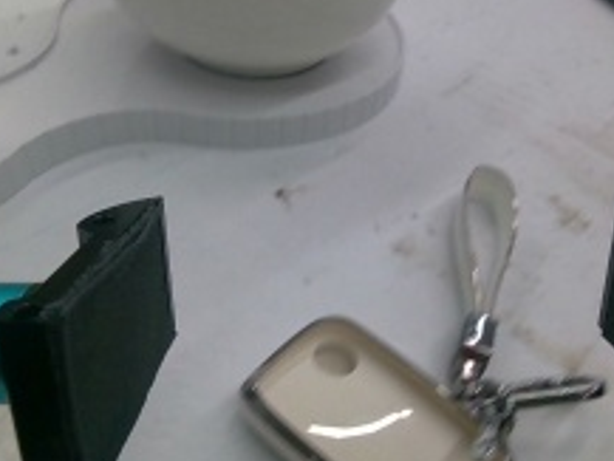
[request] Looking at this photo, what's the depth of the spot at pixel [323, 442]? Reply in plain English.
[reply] The distance from the camera to the spot at pixel [323, 442] is 6.1 inches.
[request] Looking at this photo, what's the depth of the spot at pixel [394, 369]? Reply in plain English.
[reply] The distance from the camera to the spot at pixel [394, 369] is 6.7 inches.
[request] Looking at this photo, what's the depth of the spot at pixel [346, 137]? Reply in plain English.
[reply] The distance from the camera to the spot at pixel [346, 137] is 10.5 inches.
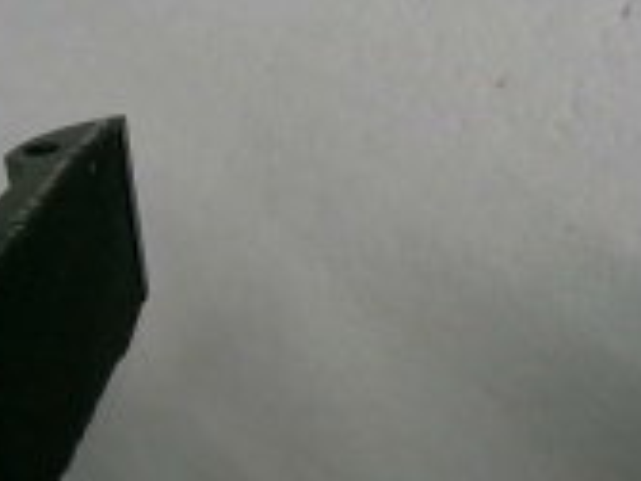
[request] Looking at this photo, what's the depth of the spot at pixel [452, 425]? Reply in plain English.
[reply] The distance from the camera to the spot at pixel [452, 425] is 4.1 inches.
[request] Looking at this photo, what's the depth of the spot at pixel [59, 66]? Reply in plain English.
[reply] The distance from the camera to the spot at pixel [59, 66] is 5.3 inches.
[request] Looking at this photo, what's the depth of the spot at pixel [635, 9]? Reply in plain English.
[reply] The distance from the camera to the spot at pixel [635, 9] is 5.4 inches.
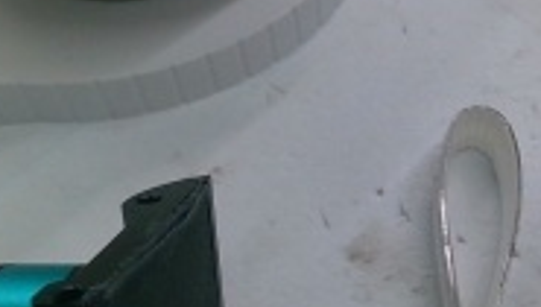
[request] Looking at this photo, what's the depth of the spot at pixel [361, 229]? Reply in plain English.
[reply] The distance from the camera to the spot at pixel [361, 229] is 6.4 inches.
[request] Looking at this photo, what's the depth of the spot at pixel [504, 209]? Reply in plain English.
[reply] The distance from the camera to the spot at pixel [504, 209] is 6.3 inches.
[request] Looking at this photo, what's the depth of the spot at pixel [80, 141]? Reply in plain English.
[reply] The distance from the camera to the spot at pixel [80, 141] is 7.5 inches.
